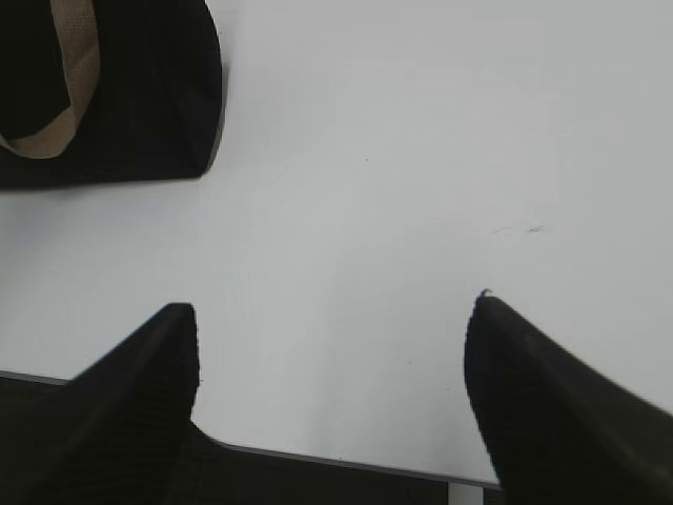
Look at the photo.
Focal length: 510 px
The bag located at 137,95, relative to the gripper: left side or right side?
left
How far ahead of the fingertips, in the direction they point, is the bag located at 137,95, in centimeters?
26.6 cm
